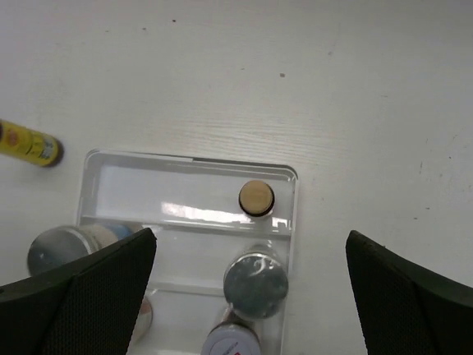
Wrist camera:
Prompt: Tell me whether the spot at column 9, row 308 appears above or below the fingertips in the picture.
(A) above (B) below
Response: (B)

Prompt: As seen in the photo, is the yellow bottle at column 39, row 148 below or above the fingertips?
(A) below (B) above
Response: (B)

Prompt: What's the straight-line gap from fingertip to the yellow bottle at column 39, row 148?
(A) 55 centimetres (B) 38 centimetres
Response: (B)

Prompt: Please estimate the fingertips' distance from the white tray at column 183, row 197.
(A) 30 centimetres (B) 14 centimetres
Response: (A)

